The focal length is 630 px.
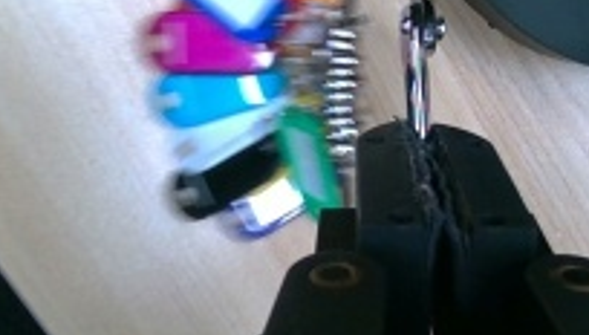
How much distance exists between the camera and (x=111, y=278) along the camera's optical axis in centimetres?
24.7

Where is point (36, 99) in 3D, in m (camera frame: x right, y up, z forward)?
(-0.090, 0.024, 0.234)

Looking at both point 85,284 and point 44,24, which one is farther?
point 85,284

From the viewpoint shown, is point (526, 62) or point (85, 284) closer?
point (526, 62)

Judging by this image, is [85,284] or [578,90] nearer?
[578,90]

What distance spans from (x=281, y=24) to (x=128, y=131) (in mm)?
68

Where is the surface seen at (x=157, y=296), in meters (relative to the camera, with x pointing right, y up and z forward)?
(-0.051, -0.049, 0.248)

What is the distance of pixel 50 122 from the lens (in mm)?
235

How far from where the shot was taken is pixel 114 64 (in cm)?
22.9

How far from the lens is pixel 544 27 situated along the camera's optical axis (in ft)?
0.70

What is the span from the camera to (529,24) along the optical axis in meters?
0.21

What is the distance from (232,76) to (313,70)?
0.03 metres

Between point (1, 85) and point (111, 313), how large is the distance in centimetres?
9.3

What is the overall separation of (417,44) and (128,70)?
0.391 feet

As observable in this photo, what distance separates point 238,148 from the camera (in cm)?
22.5

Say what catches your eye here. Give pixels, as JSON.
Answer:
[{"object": "key ring", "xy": [414, 44]}]

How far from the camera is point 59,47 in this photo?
0.752 ft

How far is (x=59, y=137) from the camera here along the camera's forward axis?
0.24 m
